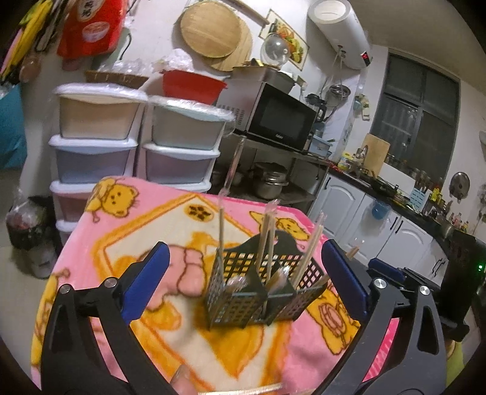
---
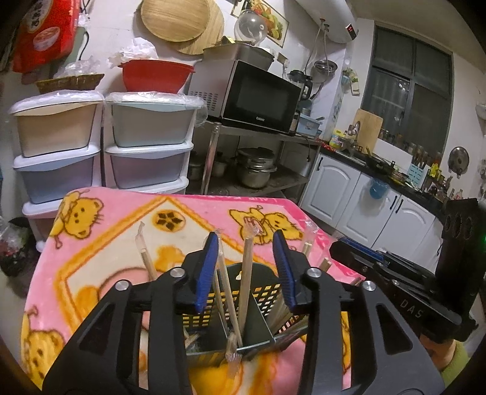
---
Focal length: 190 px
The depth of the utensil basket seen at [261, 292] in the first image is 23 cm.
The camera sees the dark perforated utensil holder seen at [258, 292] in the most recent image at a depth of 22 cm.
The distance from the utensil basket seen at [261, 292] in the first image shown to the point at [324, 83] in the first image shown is 206 cm.
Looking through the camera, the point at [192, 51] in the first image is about 75 cm away.
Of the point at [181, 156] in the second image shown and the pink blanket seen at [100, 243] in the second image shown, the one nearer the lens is the pink blanket seen at [100, 243] in the second image shown.
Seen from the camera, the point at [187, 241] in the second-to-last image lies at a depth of 42 cm.
